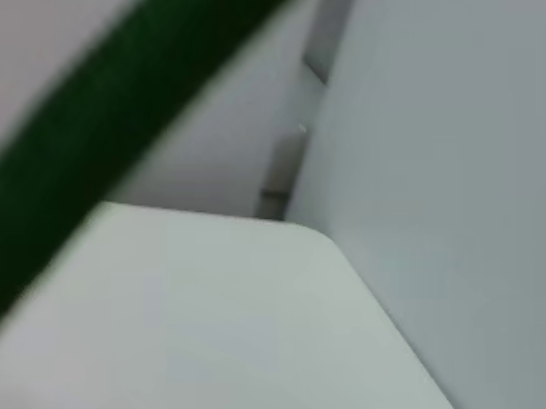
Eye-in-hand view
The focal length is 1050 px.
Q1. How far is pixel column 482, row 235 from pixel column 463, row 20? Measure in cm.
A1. Roughly 13.0 centimeters

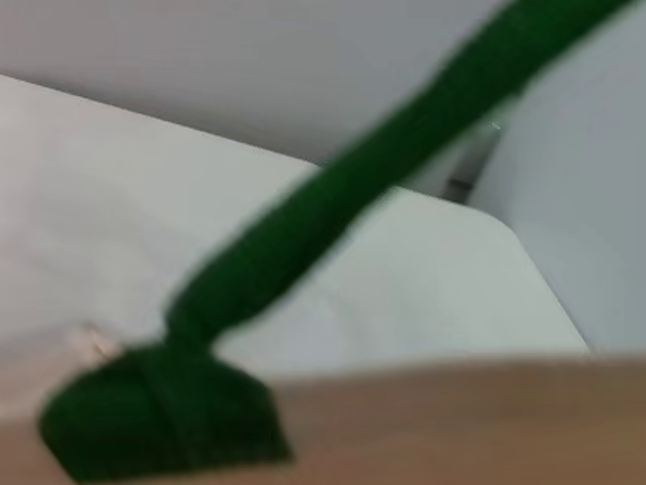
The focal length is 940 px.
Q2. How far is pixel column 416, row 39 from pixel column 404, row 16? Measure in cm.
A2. Roughly 2.2 centimeters

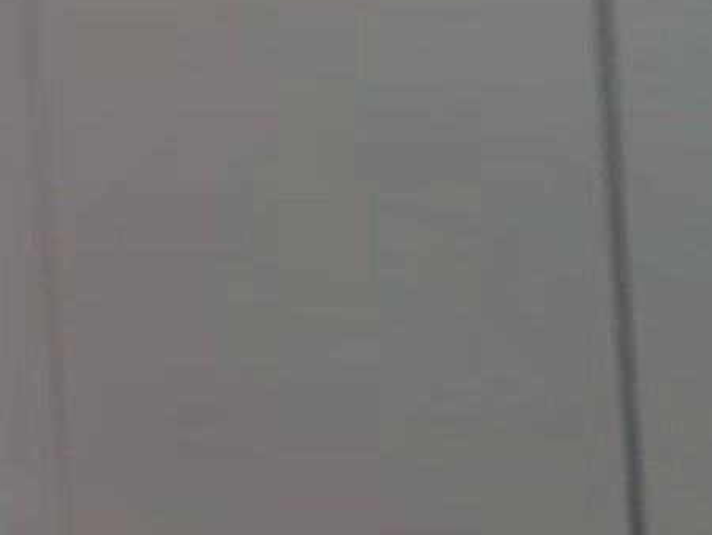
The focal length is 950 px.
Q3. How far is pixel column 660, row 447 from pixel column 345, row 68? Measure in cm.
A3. Roughly 17.7 centimeters

